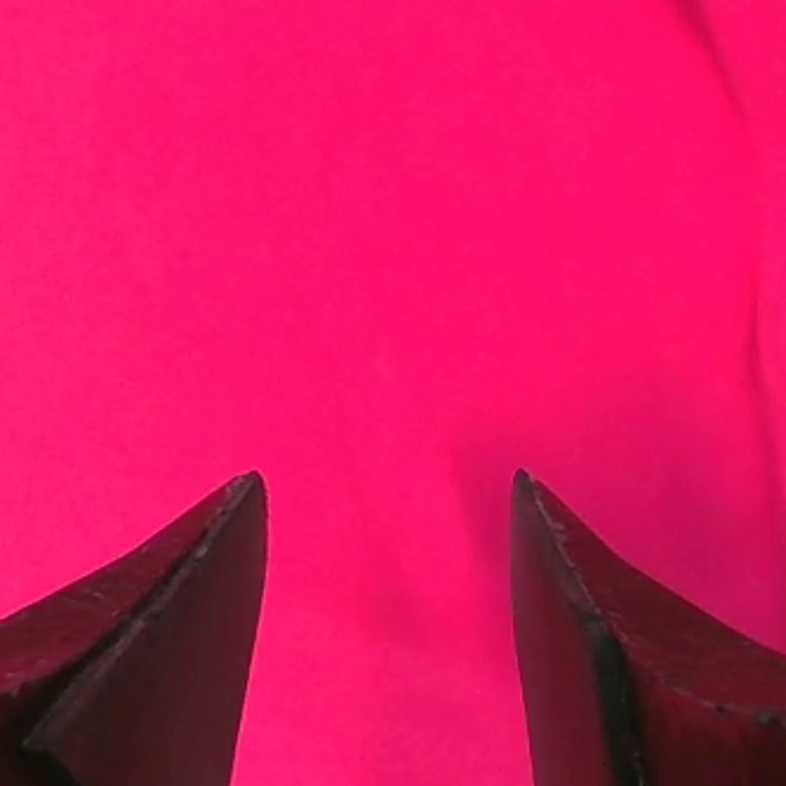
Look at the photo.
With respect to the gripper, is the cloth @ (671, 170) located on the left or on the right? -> right
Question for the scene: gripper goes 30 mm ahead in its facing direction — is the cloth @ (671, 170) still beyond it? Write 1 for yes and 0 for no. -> 1
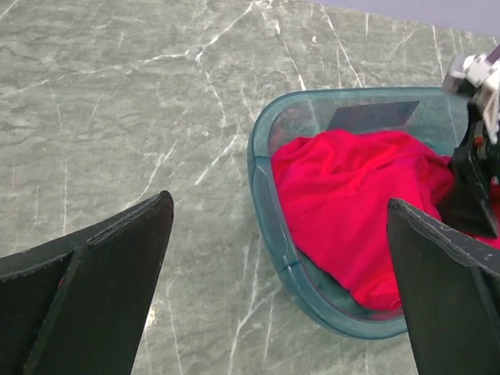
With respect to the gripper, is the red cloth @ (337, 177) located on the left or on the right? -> right
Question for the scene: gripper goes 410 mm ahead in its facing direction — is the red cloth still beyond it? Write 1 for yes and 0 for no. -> 0
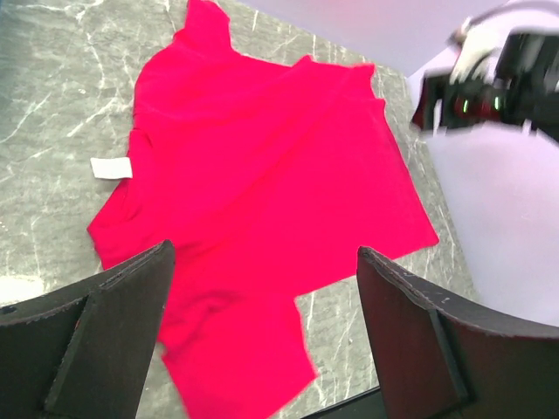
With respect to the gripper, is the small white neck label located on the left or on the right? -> left
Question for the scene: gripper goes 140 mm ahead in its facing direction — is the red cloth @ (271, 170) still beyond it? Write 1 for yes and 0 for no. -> 1
